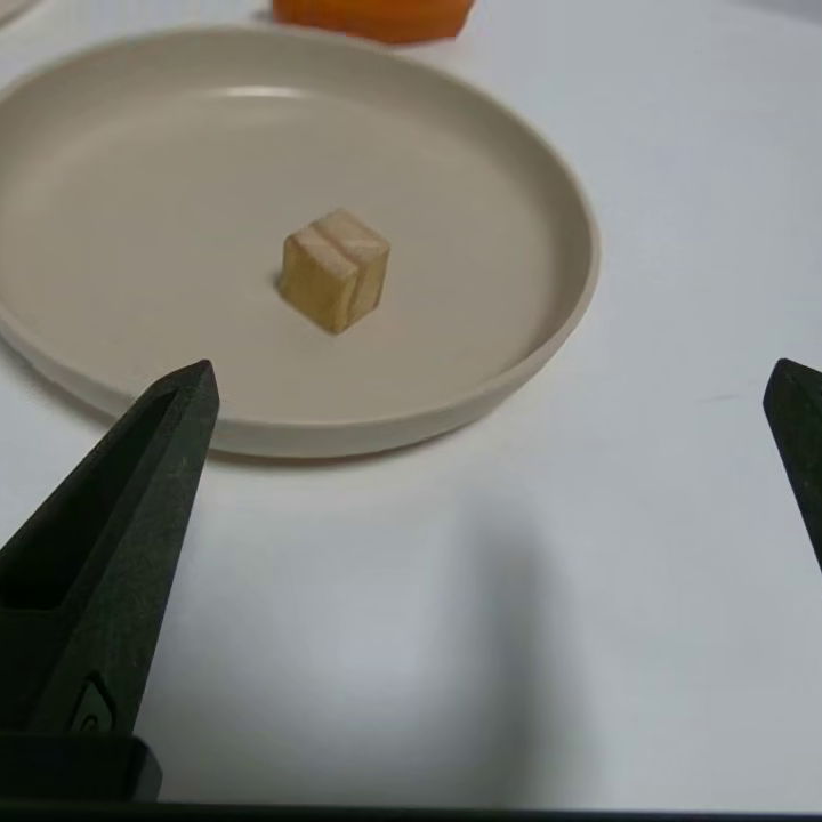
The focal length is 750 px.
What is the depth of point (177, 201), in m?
0.27
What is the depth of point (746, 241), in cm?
34.3
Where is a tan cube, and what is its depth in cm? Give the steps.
Pixel: (335, 252)
Opposite edges: (289, 235), (378, 302)
Size in pixels = √((378 − 289)² + (302 − 235)²) = 111 px
Real size ≈ 3.7 cm
Depth = focal length × real size ÷ size in pixels = 750 × 3.7 ÷ 111 = 25.0 cm
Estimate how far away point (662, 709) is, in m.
0.20
